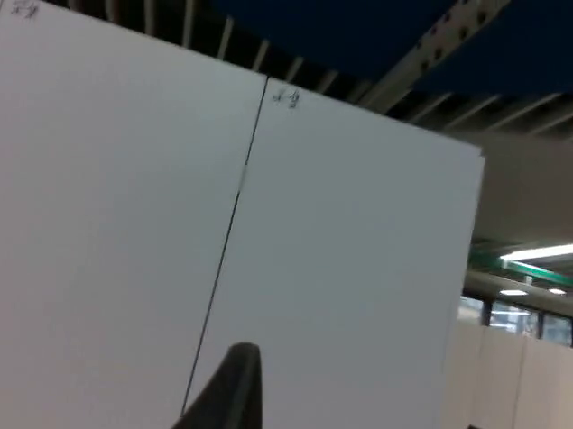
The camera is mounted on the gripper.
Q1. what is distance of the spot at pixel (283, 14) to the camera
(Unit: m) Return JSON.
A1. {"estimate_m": 2.39}

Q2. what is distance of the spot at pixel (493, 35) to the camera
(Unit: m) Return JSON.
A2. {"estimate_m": 2.03}

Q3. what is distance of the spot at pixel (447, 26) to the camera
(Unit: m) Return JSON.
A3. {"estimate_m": 2.06}

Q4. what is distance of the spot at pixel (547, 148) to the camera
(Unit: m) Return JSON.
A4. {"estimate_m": 3.24}

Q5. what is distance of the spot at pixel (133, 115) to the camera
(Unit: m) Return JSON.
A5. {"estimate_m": 0.76}

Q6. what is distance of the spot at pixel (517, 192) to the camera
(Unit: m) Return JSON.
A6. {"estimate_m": 4.07}

